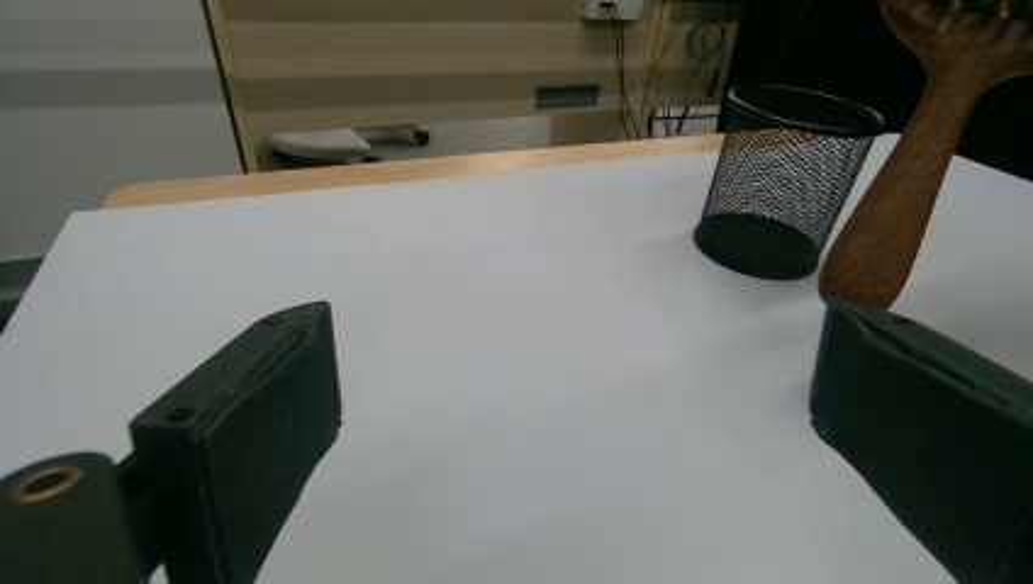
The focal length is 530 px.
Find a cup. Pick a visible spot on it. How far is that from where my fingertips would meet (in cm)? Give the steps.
Where the fingertips would meet: pixel (565, 322), depth ≈ 11.2 cm
Cup: pixel (802, 132), depth ≈ 28.3 cm
Ahead = object depth − fingertip depth = 28.3 − 11.2 = 17.1 cm
Right of the fingertips ≈ 14.5 cm
Down from the fingertips ≈ -9.2 cm
Total distance = √(ahead² + right² + down²) = √(17.1² + 14.5² + (-9.2)²) = 24.2 cm
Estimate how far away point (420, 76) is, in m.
1.377
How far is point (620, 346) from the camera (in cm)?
26.7
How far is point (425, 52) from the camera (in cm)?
134.6
